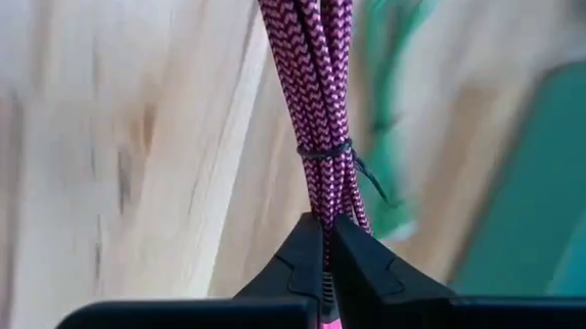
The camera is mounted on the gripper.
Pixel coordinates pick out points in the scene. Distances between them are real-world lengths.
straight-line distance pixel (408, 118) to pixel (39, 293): 9.3 inches.
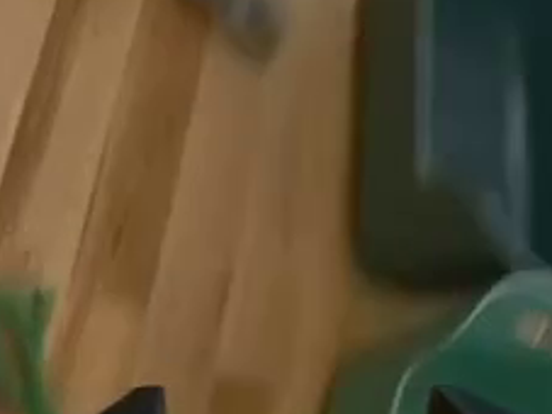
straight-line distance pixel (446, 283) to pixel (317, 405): 3.9 inches.
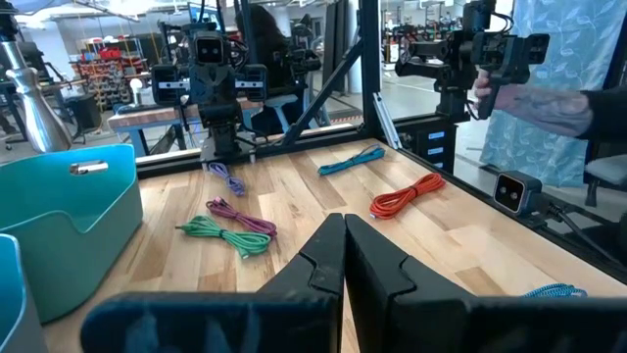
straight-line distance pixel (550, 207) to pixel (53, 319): 22.6 inches.
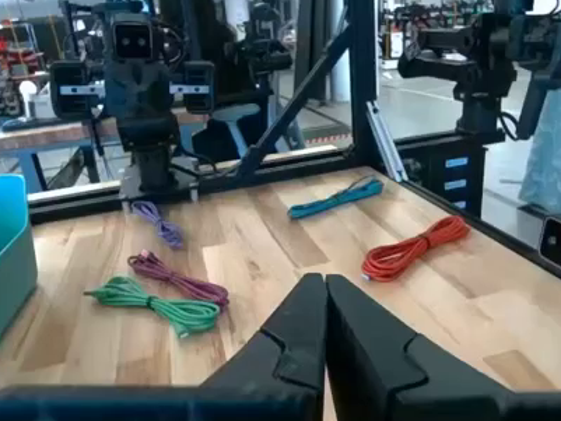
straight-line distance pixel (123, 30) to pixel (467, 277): 18.8 inches.
